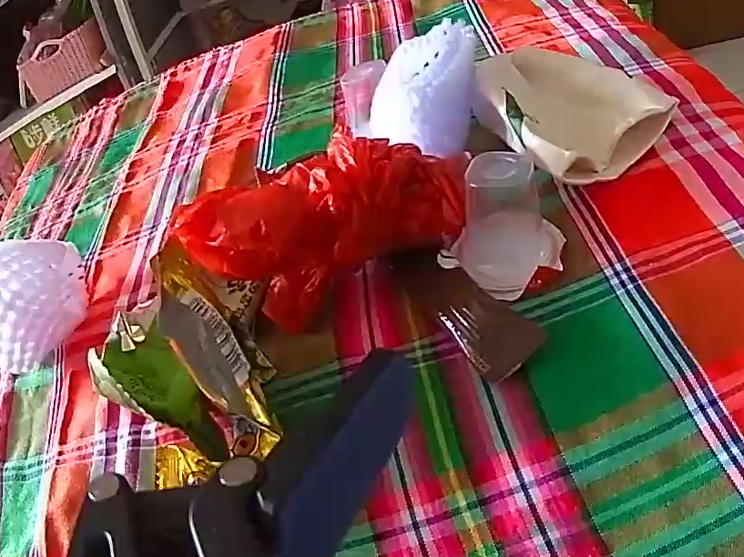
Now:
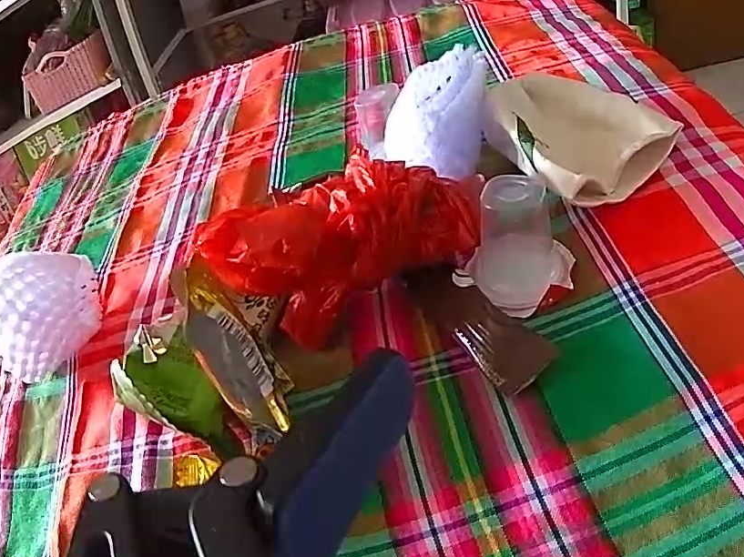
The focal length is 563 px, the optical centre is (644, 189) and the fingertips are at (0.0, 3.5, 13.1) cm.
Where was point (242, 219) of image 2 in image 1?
[221, 201]
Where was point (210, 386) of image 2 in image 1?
[186, 374]
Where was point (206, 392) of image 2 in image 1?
[183, 381]
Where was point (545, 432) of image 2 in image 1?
[532, 422]
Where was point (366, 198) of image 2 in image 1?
[347, 178]
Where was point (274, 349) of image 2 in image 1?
[256, 335]
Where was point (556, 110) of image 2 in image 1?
[547, 85]
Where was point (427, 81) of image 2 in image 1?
[414, 57]
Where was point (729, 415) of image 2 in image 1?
[725, 404]
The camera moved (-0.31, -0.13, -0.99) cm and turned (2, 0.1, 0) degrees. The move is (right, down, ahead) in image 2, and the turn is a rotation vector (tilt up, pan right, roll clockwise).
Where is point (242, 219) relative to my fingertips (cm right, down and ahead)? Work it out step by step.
Match in image 1: (221, 201)
Lens distortion: too large to triangulate
Estimated depth ≈ 17.0 cm
Right of the camera ≈ -15.0 cm
Down from the camera ≈ 1.1 cm
From the fingertips = (right, down, depth) - fingertips = (-15.0, 1.1, 17.0) - (0.0, 3.5, 13.1) = (-15.0, -2.4, 3.9) cm
If I closed now, would that point be between the fingertips? no
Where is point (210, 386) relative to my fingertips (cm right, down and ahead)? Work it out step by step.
Match in image 1: (186, 374)
Lens distortion: too large to triangulate
Estimated depth ≈ 13.6 cm
Right of the camera ≈ -14.4 cm
Down from the camera ≈ 6.5 cm
From the fingertips = (right, down, depth) - fingertips = (-14.4, 6.5, 13.6) - (0.0, 3.5, 13.1) = (-14.4, 3.0, 0.5) cm
If I closed now, would that point be between the fingertips? no
